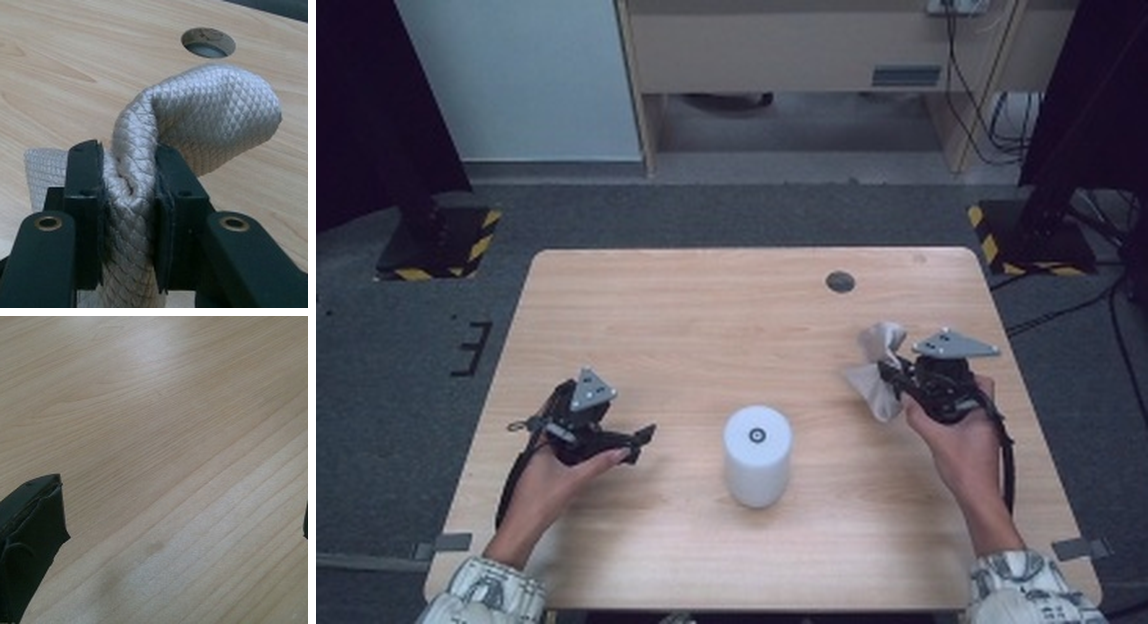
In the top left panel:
Input: What's the distance from my viewpoint to the quilted grey cloth at pixel x=198, y=107? Measure in cm.
Output: 10.5
Input: So how far away from us is pixel x=235, y=183 in this picture? Measure in cm.
Output: 22.8
Input: Looking at this photo, what's the depth of pixel x=2, y=14? Measure in cm.
Output: 31.5
Input: Please report the distance between the lens and pixel x=57, y=87. Measure in cm.
Output: 26.1
Input: Give me the range from the camera to pixel x=172, y=193. Measure in cm.
Output: 7.8
Input: Out of pixel x=91, y=222 and pixel x=201, y=30, which is closer in?
Output: pixel x=91, y=222
Input: How far is pixel x=121, y=266 from where the picture was taken? Measure in cm.
Output: 8.4
Input: Work out how far the quilted grey cloth at pixel x=198, y=107 is from pixel x=91, y=222. Measure in cm.
Output: 5.0
